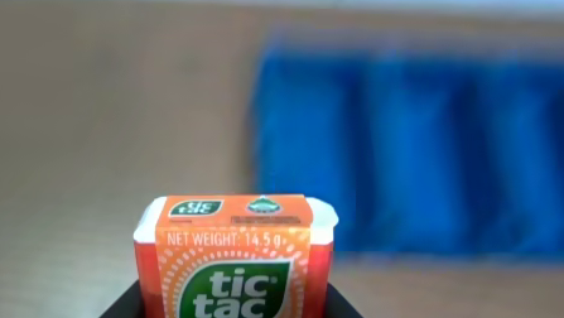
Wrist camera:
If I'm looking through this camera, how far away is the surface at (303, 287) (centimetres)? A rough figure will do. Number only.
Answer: 7
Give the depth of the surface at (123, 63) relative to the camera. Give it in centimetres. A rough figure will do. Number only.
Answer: 39
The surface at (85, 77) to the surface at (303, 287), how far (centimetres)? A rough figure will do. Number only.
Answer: 38
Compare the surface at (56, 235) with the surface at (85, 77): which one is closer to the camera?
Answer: surface at (56, 235)
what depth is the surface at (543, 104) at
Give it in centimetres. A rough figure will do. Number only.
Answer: 41
